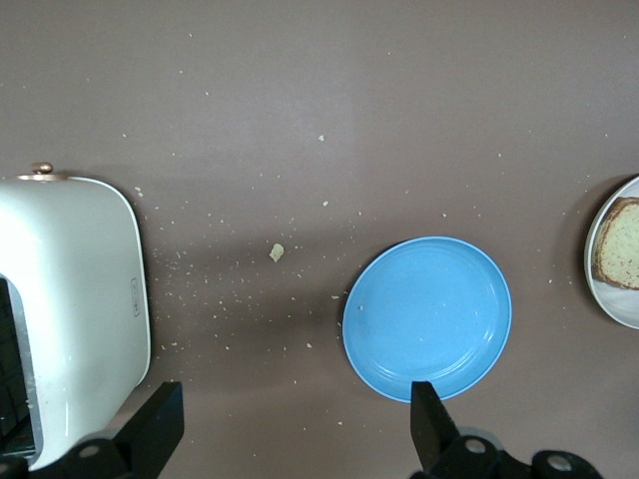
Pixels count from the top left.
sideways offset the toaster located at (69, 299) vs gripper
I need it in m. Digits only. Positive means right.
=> -0.165
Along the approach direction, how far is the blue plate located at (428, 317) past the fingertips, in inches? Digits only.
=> 11.3
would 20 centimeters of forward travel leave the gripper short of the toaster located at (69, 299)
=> No
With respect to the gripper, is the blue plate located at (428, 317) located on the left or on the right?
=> right
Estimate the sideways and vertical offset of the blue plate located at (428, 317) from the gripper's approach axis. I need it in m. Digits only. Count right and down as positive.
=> 0.134, 0.050
